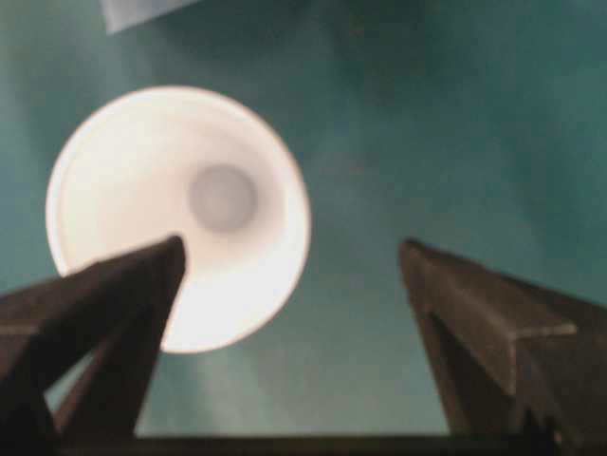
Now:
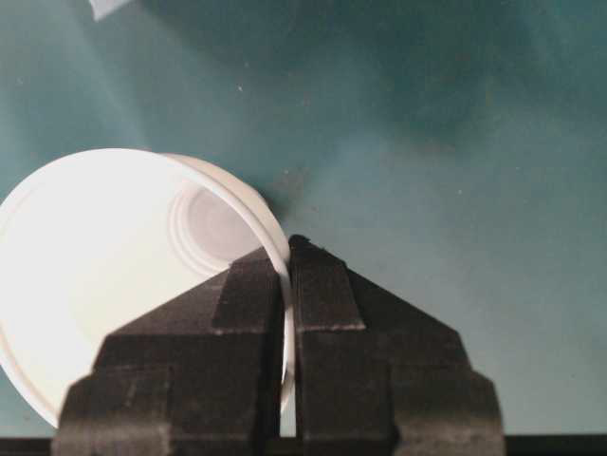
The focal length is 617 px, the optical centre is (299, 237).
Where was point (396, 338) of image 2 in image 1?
on the gripper
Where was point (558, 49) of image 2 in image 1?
[469, 100]
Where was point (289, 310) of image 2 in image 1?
moved
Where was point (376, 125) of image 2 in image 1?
[330, 142]
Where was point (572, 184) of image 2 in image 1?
[475, 204]
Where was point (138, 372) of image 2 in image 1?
on the gripper
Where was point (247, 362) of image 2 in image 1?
on the gripper
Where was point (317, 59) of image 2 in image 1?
[289, 85]
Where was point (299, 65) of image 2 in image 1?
[275, 87]
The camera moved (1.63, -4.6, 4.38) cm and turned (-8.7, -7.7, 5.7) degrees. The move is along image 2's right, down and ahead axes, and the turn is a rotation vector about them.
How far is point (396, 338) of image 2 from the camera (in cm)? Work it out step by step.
In image 1: it moves with the camera, so can't triangulate
Depth by eye ≈ 8.8 cm
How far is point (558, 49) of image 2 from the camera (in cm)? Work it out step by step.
In image 1: (469, 100)
Lens distortion: small
Corrected for the turn = (469, 100) rotated by (8.7, 7.7, -5.7) degrees = (552, -35)
Disparity in y = -35 − 49 = -84 px
Pixels from centre = -35 − 237 = -272 px
Depth = (focal length × move down − pixels from centre × move ahead) ÷ disparity = (617 × (-4.6) − (-272) × 4.38) ÷ (-84) = (-2838.2 − (-1191.36)) ÷ (-84) = -1646.84 ÷ (-84) = 19.6 cm
